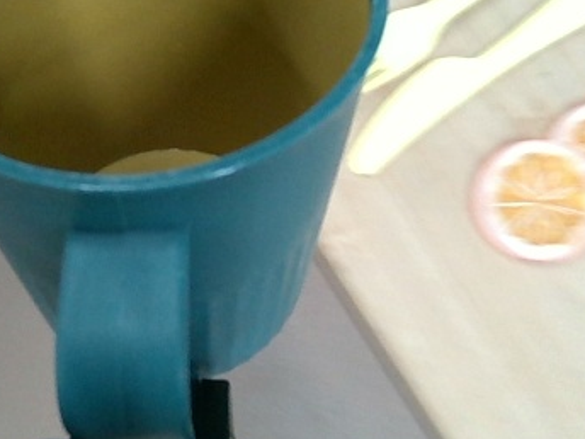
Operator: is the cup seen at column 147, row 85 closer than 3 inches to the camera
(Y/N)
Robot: N
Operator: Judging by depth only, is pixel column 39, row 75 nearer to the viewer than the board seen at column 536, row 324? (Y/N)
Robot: Y
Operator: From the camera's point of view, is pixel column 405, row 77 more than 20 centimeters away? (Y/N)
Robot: Y
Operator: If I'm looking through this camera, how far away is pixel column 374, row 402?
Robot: Pixel column 374, row 402 sits about 31.8 centimeters away.
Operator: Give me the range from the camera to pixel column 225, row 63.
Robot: The camera is 16.3 centimeters from pixel column 225, row 63.
